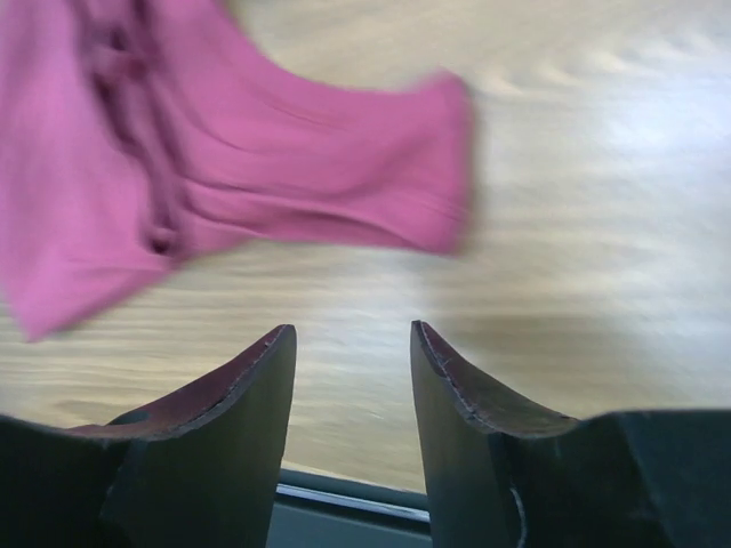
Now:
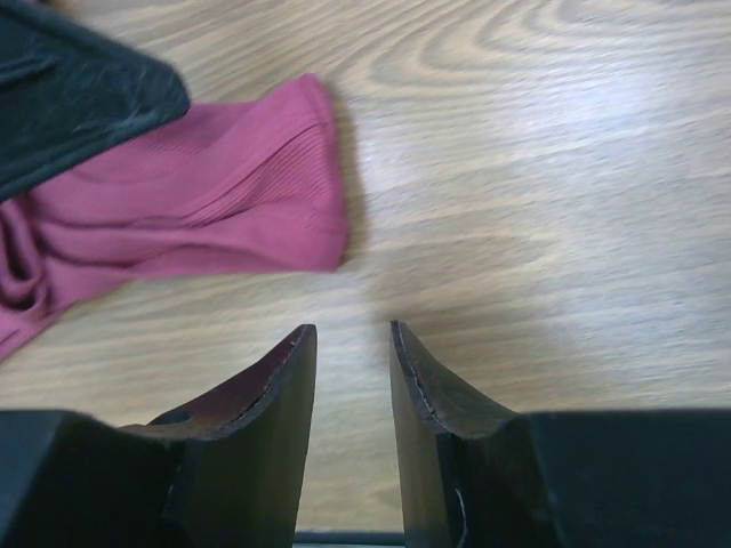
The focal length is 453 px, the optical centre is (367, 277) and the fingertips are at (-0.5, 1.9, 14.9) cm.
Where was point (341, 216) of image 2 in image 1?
[460, 203]
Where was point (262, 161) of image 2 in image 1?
[396, 146]
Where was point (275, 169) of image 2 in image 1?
[407, 154]
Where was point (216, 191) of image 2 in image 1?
[348, 169]
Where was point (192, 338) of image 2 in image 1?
[300, 298]
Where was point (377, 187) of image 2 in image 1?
[498, 181]
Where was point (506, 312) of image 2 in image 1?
[607, 314]
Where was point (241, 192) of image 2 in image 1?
[372, 172]
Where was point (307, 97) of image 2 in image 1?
[446, 93]
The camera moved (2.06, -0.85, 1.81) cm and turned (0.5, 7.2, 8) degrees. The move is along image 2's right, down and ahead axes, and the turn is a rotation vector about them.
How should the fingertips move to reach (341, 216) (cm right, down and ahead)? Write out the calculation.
Same point in image 1: (460, 203)
Lens distortion: small
With the camera's turn undone = (460, 203) rotated by (-0.5, -7.2, -8) degrees = (391, 200)
Shift in x = 391 − 341 = 50 px
Pixels from centre = 391 − 367 = 24 px
Depth = (focal length × move right − pixels from centre × move ahead) / shift = (453 × 2.06 − 24 × 1.81) / 50 = (933.18 − 43.44) / 50 = 889.74 / 50 = 17.8 cm
Right of the camera = (x − centre x) × depth / focal length = (341 − 367) × 17.8 / 453 = -1.0 cm
Down from the camera = (y − centre y) × depth / focal length = (216 − 277) × 17.8 / 453 = -2.4 cm
From the fingertips = (right, down, depth) − fingertips = (-1.0, -2.4, 17.8) − (-0.5, 1.9, 14.9) = (-0.5, -4.3, 2.9) cm
Is that point where the fingertips would close? no
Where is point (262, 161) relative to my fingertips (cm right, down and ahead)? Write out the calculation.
Same point in image 1: (396, 146)
Lens distortion: small
With the camera's turn undone = (396, 146) rotated by (-0.5, -7.2, -8) degrees = (321, 151)
Shift in x = 321 − 262 = 59 px
Pixels from centre = 321 − 367 = -46 px
Depth = (focal length × move right − pixels from centre × move ahead) / shift = (453 × 2.06 − (-46) × 1.81) / 59 = (933.18 − (-83.26)) / 59 = 1016.44 / 59 = 17.2 cm
Right of the camera = (x − centre x) × depth / focal length = (262 − 367) × 17.2 / 453 = -4.0 cm
Down from the camera = (y − centre y) × depth / focal length = (161 − 277) × 17.2 / 453 = -4.4 cm
From the fingertips = (right, down, depth) − fingertips = (-4.0, -4.4, 17.2) − (-0.5, 1.9, 14.9) = (-3.5, -6.3, 2.3) cm
Is that point where the fingertips would close? no
